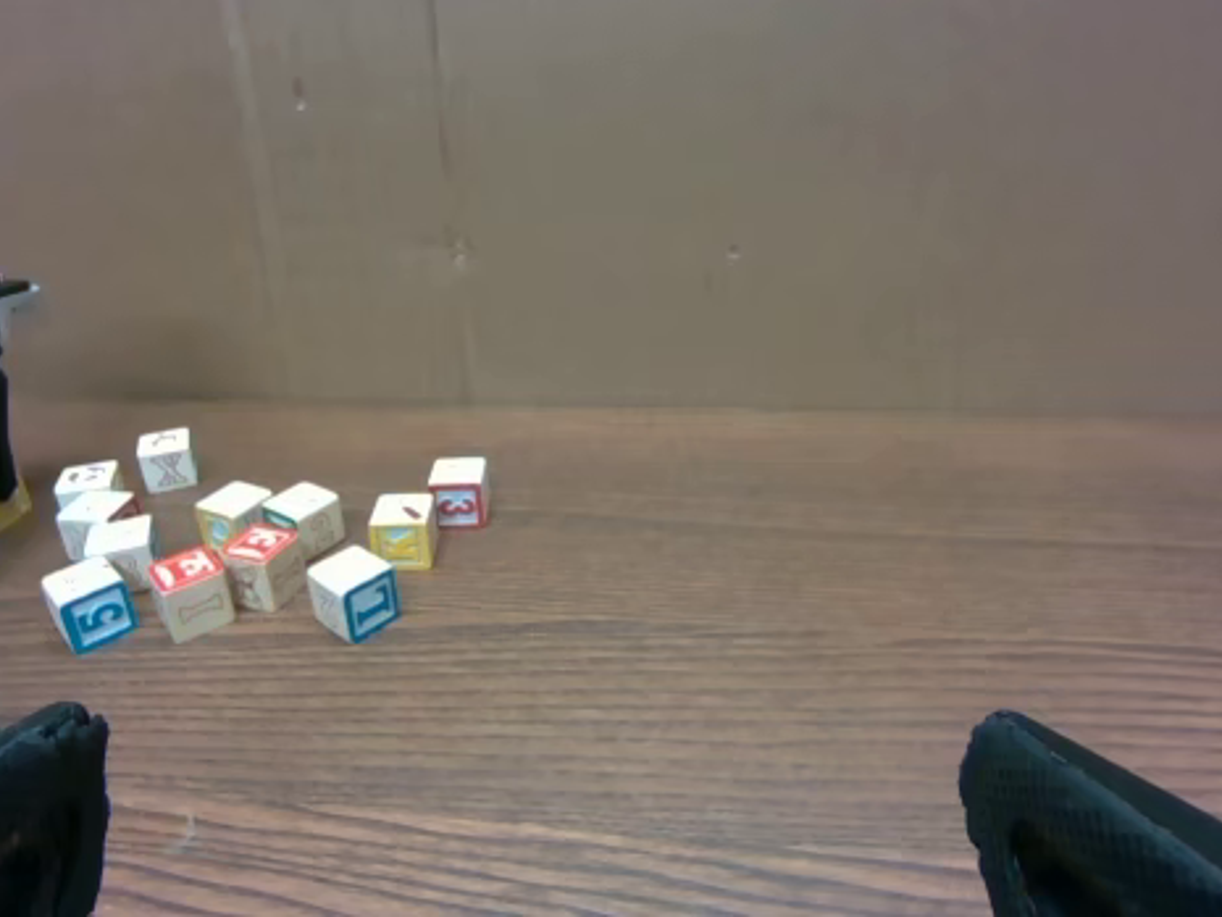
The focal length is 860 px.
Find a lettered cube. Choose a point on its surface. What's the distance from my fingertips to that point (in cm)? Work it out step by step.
Where the fingertips would meet: at (556, 753), depth ≈ 9.5 cm
Lettered cube: at (88, 600), depth ≈ 40.1 cm
Forward = object depth − fingertip depth = 40.1 − 9.5 = 30.6 cm
Right of the fingertips ≈ -22.2 cm
Down from the fingertips ≈ 4.1 cm
Straight-line distance = √(forward² + right² + down²) = √(30.6² + (-22.2)² + 4.1²) = 38.0 cm
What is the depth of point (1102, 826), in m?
0.074
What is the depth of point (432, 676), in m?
0.378
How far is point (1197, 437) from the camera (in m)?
0.547
